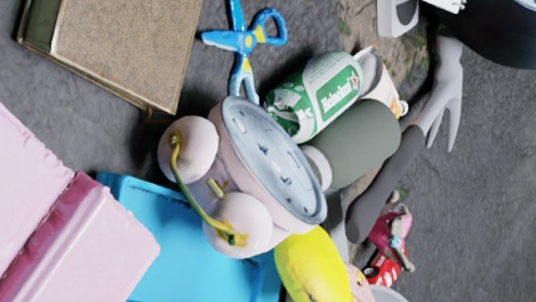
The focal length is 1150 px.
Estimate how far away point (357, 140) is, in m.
0.993
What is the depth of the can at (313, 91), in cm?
98.5
